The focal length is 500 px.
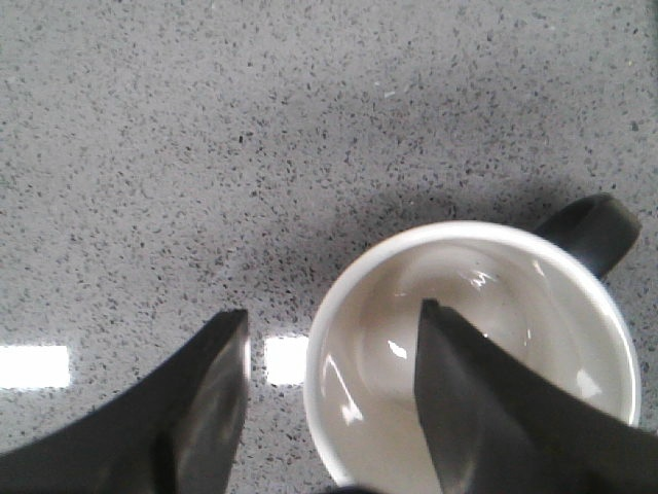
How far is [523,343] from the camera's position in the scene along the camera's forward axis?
8.43 inches

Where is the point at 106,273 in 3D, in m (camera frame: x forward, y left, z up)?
(0.255, 0.112, -0.025)

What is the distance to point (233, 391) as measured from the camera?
0.338 feet

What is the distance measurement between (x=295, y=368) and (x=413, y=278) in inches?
2.78

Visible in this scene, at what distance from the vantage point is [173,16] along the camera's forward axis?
26.0 cm

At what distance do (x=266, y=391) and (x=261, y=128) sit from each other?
0.127m

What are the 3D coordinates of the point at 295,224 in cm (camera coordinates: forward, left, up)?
(24.3, 1.7, 0.0)

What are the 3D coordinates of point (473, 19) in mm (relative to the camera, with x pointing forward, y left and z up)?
(238, -67, 96)

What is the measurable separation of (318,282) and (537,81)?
137mm

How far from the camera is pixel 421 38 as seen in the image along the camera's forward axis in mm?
241

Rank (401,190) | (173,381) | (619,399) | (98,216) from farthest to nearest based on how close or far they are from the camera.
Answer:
(98,216), (401,190), (619,399), (173,381)

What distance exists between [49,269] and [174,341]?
0.076 metres

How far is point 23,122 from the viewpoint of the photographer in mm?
268

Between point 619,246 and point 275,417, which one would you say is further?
point 275,417

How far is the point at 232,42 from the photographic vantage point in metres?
0.254

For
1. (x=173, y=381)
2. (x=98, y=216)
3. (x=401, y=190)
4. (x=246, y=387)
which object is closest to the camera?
(x=173, y=381)

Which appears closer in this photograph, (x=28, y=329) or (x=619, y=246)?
(x=619, y=246)

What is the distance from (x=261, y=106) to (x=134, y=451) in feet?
0.672

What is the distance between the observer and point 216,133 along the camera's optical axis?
0.827 feet

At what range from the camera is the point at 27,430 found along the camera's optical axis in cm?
25.6

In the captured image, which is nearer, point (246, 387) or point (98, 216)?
point (246, 387)

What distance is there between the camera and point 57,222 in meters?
0.261

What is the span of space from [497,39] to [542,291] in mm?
122
